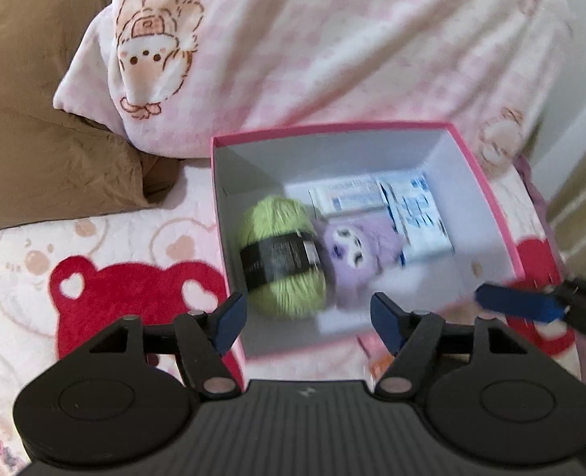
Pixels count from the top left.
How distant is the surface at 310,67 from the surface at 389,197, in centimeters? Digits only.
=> 18.2
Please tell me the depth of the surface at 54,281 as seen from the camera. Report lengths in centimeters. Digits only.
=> 28.6
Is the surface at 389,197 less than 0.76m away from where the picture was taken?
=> Yep.
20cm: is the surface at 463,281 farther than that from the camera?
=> Yep.
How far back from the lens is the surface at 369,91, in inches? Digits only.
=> 12.1
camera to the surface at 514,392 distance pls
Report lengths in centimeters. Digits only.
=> 4.7
